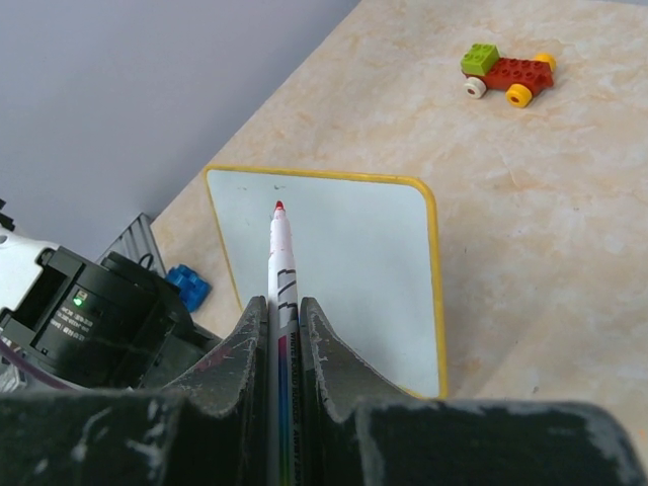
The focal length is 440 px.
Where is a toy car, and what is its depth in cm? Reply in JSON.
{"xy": [519, 76], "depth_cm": 50.8}
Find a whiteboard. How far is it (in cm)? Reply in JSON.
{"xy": [361, 217], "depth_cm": 35.6}
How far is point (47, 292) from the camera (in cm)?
29.1
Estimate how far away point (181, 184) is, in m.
0.984
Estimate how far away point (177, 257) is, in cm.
80.5
